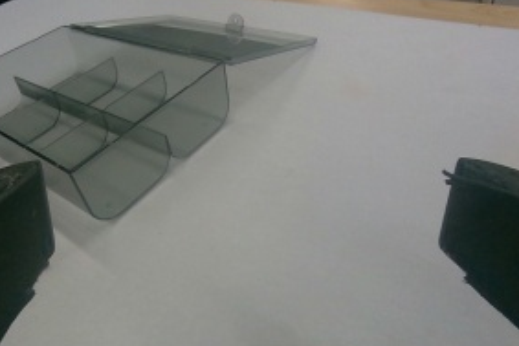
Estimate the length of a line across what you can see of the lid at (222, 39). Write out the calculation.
Actual size ~ 16.9 cm
Opposite edges: (118, 39), (316, 39)
Size in pixels = 316 - 118 = 198 px
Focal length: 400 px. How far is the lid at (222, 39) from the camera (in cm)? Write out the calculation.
Depth = focal length * actual size / size in pixels = 400 * 16.9 / 198 = 34.1 cm
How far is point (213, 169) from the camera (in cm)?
24.5
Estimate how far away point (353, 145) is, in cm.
24.2
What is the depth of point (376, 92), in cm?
28.0
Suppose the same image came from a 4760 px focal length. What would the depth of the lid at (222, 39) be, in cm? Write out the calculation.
Depth = focal length * actual size / size in pixels = 4760 * 16.9 / 198 = 406.3 cm
